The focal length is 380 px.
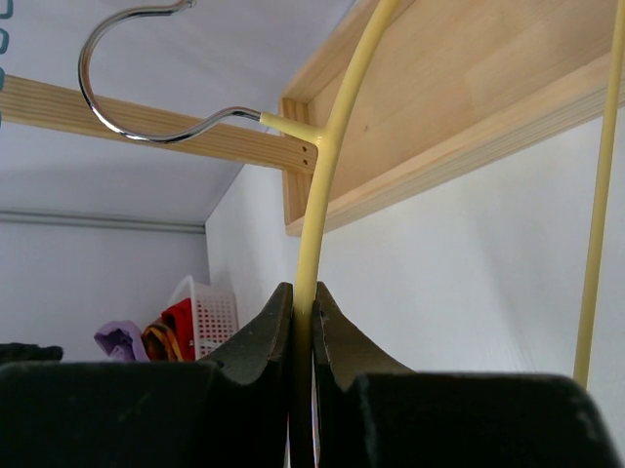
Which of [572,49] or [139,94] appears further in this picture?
[139,94]

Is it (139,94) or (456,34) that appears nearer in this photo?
(456,34)

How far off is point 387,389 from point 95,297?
1052mm

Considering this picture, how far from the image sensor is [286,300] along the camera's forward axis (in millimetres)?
119

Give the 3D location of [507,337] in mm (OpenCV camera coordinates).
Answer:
(166, 86, 324)

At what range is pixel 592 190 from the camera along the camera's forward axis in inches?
10.90

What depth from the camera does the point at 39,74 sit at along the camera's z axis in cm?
59.1

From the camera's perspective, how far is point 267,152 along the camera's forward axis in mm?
542

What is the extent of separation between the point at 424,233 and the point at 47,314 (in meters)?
0.872

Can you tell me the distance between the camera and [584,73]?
24.5 centimetres

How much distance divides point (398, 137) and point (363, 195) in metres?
0.085

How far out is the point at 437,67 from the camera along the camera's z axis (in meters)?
0.399

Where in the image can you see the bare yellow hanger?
(311, 214)

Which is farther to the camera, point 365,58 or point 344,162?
point 344,162

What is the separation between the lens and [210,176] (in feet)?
3.021

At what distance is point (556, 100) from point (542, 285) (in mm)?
140

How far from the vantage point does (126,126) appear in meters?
0.441

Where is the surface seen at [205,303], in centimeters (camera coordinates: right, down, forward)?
(-21.9, 13.7, 78.5)
